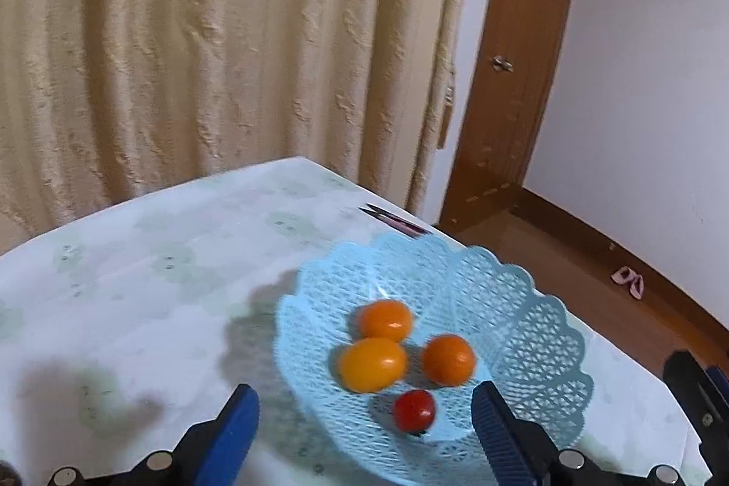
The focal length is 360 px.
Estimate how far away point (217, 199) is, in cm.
42.1
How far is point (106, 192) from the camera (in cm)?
54.9
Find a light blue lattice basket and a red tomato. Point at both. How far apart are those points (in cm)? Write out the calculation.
Light blue lattice basket: pixel (467, 294), depth ≈ 30.2 cm
Red tomato: pixel (415, 409), depth ≈ 21.0 cm
Difference in the image plane ≈ 9.1 cm
Depth difference = 30.2 - 21.0 = 9.2 cm
Distance = sqrt(difference in the image plane^2 + depth difference^2) = sqrt(9.1^2 + 9.2^2) = 12.9 cm
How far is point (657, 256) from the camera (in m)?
1.74
